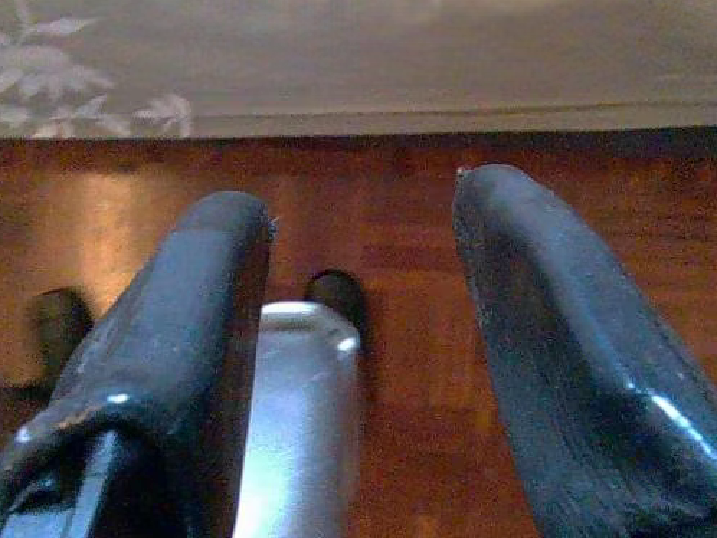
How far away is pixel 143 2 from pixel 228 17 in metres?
0.041

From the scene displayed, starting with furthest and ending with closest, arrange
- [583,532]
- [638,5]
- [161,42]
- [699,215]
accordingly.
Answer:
[699,215], [161,42], [638,5], [583,532]

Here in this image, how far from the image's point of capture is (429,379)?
2.216 ft

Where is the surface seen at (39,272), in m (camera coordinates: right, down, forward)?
(-0.381, 0.004, 0.689)

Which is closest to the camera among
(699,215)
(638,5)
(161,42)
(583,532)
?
(583,532)

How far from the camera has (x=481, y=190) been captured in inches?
3.49

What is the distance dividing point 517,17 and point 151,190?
49.8cm

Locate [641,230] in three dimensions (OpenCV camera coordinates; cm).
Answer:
(31.7, -4.3, 64.9)

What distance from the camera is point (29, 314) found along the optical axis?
69.1cm

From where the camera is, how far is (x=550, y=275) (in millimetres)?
66

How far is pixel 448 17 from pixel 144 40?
0.165 metres

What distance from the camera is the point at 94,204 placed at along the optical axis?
26.31 inches

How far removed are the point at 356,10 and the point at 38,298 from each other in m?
0.568

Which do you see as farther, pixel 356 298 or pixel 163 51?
pixel 356 298

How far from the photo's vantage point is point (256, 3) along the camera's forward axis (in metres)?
0.274

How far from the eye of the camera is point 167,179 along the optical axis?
65.6 cm

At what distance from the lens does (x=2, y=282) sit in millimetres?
693

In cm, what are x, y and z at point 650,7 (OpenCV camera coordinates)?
(13.6, -12.2, 26.4)

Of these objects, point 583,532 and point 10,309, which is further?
point 10,309

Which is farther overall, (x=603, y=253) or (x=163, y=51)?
(x=163, y=51)

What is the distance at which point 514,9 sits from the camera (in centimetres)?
26.8

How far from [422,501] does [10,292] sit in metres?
0.550

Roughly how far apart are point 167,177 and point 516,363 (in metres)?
0.636
